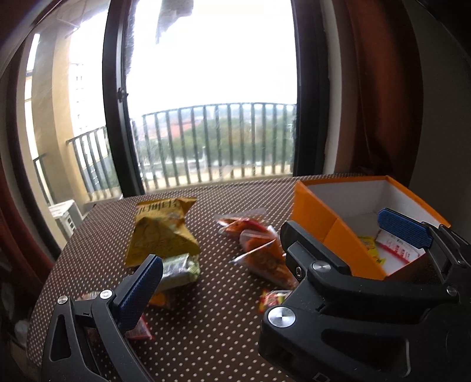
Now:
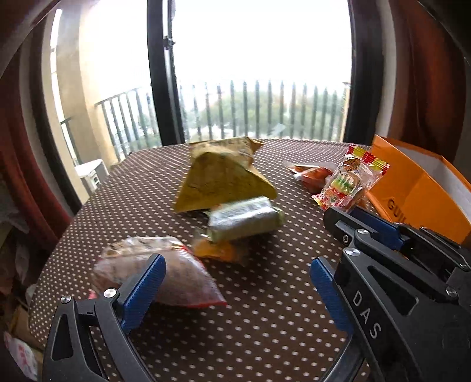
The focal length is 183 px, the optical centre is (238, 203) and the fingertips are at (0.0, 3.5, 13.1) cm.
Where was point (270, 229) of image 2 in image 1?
[185, 283]
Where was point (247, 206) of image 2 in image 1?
[169, 266]
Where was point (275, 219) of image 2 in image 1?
[187, 277]
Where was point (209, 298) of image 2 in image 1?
[141, 334]
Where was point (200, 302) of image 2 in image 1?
[136, 335]
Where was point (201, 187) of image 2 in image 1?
[143, 246]
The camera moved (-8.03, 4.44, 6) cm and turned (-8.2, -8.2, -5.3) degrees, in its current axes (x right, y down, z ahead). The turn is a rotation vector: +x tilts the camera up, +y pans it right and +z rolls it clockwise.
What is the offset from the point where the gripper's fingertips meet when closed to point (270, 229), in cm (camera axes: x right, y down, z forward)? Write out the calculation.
In image 1: (185, 283)
Lens distortion: too large to triangulate
Depth by eye: about 18.6 cm
Right of the camera: about 3.3 cm
Down from the camera: about 2.8 cm
From the fingertips = (right, down, depth) - fingertips = (3.3, 2.8, 18.6) - (0.0, 3.5, 13.1) = (3.3, -0.7, 5.5) cm
Would the fingertips close on that exact spot? no
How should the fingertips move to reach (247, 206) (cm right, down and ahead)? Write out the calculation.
In image 1: (169, 266)
Lens distortion: too large to triangulate
Depth by eye: about 20.7 cm
Right of the camera = (x - centre x) * depth / focal length = (247 - 238) * 20.7 / 183 = 1.0 cm
Down from the camera = (y - centre y) * depth / focal length = (206 - 203) * 20.7 / 183 = 0.3 cm
From the fingertips = (right, down, depth) - fingertips = (1.0, 0.3, 20.7) - (0.0, 3.5, 13.1) = (1.0, -3.2, 7.6) cm
Would the fingertips close on that exact spot? no
